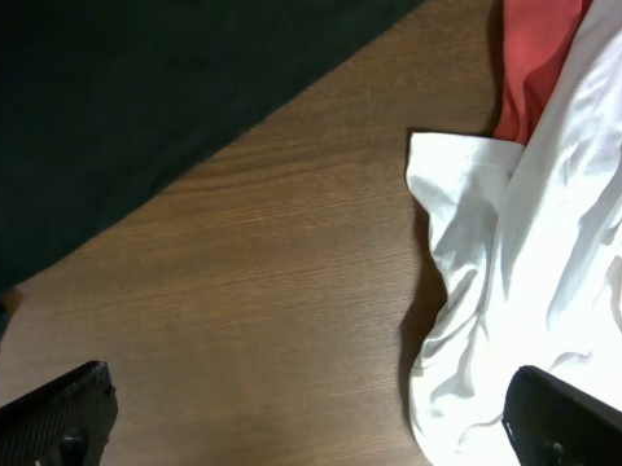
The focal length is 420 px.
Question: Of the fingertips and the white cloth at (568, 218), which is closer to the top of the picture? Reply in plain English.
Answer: The white cloth at (568, 218) is nearer the top of the picture than the fingertips.

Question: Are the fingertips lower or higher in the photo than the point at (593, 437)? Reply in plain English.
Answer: The fingertips are higher in the photo.

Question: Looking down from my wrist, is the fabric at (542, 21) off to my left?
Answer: no

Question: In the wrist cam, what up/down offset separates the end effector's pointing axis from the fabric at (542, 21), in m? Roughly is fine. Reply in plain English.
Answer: Jog 0.08m up.

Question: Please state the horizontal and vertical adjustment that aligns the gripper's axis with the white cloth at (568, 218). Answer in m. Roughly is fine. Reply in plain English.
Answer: You'd move 0.19m right and 0.05m down.

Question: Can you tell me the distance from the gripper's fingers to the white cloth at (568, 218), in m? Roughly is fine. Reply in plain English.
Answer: About 0.28m.

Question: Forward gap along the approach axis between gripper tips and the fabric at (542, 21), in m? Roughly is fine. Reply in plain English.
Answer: Around 0.25m forward.

